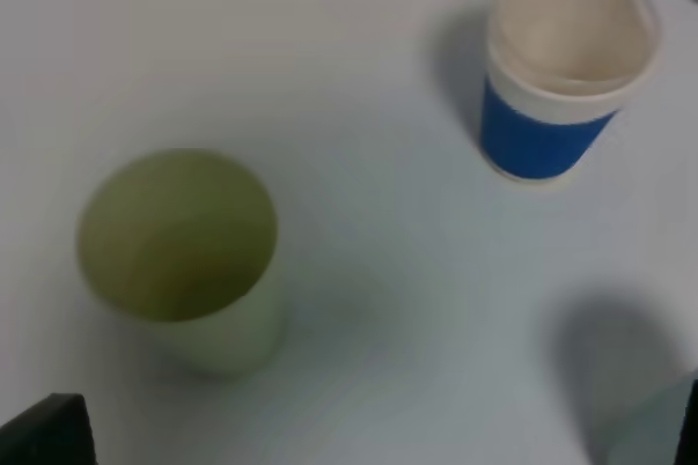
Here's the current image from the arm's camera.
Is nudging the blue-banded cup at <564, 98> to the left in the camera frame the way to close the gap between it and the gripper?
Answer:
Yes.
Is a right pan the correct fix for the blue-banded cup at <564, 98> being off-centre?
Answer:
Yes.
